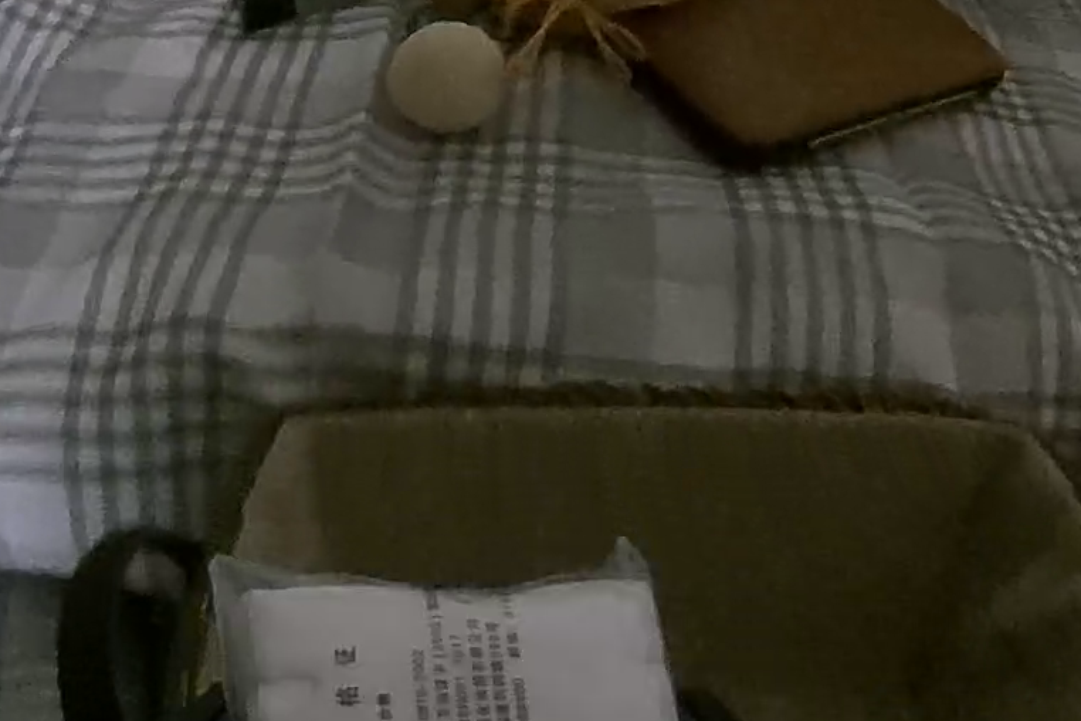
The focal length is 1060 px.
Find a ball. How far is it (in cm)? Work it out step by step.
Position in the image: (448, 73)
Endpoints: (383, 79), (508, 79)
Size in pixels = 508 - 383 = 125 px
Real size: about 4.1 cm
Depth = focal length * real size / size in pixels = 1060 * 4.1 / 125 = 34.8 cm
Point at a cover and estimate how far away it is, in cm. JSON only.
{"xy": [317, 276], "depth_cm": 29.6}
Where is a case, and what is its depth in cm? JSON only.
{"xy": [827, 67], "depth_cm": 34.7}
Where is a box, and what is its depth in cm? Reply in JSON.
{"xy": [670, 477], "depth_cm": 29.2}
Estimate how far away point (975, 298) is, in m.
0.297
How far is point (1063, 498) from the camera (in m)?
0.264
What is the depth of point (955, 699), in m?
0.294
